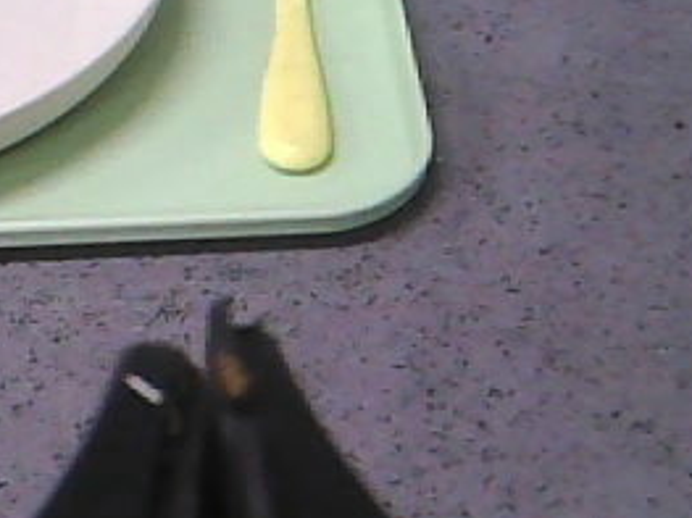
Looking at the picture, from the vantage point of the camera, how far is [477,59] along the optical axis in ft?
1.428

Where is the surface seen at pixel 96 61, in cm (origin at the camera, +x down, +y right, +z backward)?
(-5.9, -7.4, -38.0)

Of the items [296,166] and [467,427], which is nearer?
[467,427]

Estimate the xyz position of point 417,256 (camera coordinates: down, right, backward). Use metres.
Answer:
(-0.001, 0.019, -0.368)

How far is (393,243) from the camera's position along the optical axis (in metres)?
0.371

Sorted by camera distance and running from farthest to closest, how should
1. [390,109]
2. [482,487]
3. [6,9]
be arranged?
[6,9] > [390,109] > [482,487]

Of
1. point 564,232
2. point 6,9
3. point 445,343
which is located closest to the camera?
point 445,343

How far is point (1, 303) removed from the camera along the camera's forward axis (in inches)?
13.89

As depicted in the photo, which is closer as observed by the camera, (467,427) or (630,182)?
(467,427)

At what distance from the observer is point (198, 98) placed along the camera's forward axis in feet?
1.362

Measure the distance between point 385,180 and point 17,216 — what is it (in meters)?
0.109

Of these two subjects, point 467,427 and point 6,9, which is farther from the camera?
point 6,9

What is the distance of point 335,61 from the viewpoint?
1.406 ft

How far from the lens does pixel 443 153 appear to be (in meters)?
0.400

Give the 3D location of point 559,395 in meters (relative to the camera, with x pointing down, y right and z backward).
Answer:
(0.032, 0.051, -0.333)

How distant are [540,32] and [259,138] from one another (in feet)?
0.364

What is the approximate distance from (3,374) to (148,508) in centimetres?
26.0

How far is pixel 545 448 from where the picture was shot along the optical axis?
321 mm

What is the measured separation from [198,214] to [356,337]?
2.19 inches

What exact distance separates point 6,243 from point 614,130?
18.6 centimetres

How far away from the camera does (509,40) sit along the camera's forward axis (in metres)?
0.443

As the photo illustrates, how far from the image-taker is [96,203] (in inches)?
14.87

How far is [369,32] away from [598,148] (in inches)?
3.50
